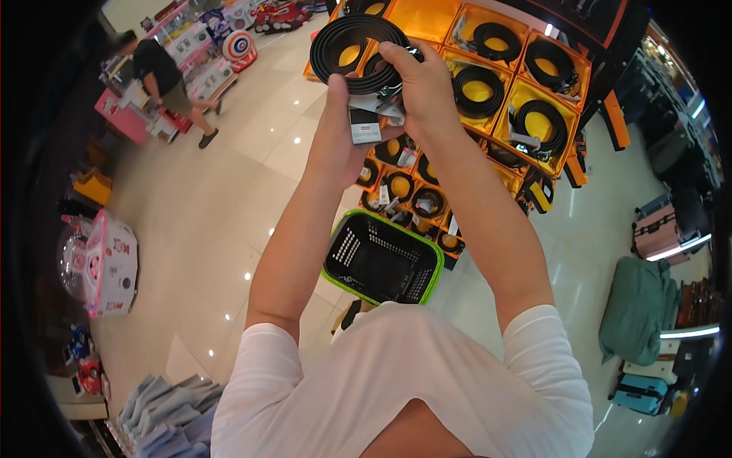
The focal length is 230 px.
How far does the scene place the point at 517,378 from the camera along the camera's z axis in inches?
7.13

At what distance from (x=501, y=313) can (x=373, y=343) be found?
18.6cm

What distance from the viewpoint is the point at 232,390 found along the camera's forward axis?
18.4 cm

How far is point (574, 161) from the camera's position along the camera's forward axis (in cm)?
54.2

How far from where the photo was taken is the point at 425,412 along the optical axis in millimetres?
183

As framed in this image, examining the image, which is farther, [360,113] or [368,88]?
[360,113]

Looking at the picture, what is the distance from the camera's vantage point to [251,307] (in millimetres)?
292

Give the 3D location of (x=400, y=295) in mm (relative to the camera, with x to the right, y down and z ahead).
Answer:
(155, 333, 1354)

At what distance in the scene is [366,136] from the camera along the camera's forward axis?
10.59 inches

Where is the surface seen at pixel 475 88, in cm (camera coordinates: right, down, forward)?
(20.7, -31.1, 37.4)

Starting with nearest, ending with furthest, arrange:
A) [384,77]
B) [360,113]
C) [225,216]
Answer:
[384,77], [360,113], [225,216]

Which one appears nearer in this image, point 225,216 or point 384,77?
point 384,77

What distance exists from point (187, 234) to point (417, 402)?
2.69 m

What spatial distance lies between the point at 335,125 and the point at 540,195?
97.1cm

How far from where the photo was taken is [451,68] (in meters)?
0.37

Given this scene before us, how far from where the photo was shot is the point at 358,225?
3.989 ft

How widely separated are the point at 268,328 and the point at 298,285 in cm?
7.1

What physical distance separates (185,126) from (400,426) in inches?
132.03

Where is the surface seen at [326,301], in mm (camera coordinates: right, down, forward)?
(-310, 398, 1435)

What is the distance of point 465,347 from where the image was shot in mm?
293

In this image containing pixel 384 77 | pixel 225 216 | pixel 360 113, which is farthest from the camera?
pixel 225 216

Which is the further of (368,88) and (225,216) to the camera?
(225,216)

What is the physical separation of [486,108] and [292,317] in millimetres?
487
